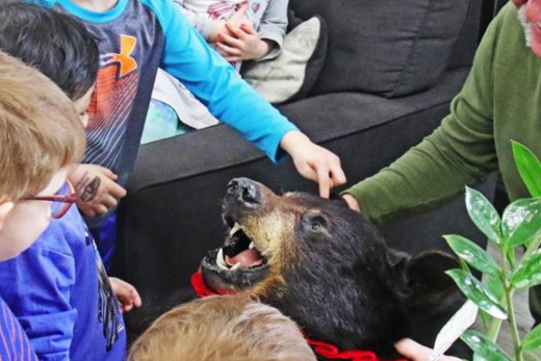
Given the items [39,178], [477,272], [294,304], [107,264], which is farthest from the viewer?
[477,272]

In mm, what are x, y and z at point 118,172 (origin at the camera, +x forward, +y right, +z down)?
(1926, -291, -16)

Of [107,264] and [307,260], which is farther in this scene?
[107,264]

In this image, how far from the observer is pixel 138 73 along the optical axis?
190cm

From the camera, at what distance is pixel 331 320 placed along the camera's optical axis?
65.5 inches

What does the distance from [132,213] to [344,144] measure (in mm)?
477

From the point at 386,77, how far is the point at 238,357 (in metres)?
1.37

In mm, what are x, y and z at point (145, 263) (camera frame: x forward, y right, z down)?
(1985, -247, 164)

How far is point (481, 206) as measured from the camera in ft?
3.10

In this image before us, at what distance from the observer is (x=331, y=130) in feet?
6.98

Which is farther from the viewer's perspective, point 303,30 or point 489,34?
point 303,30

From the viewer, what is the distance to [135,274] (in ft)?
6.50

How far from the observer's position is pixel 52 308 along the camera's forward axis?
4.43ft

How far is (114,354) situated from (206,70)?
648 millimetres

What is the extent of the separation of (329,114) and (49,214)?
108 centimetres

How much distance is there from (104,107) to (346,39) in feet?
2.33

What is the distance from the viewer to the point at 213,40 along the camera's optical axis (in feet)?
7.64

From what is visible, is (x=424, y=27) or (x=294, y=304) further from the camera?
(x=424, y=27)

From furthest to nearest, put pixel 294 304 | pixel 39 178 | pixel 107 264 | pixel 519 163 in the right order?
pixel 107 264
pixel 294 304
pixel 39 178
pixel 519 163

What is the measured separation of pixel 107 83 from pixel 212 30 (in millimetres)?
567

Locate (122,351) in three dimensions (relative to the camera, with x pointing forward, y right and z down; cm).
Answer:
(160, -24, 27)

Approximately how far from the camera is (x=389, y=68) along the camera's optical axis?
2240mm

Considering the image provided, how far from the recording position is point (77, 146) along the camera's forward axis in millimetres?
1215
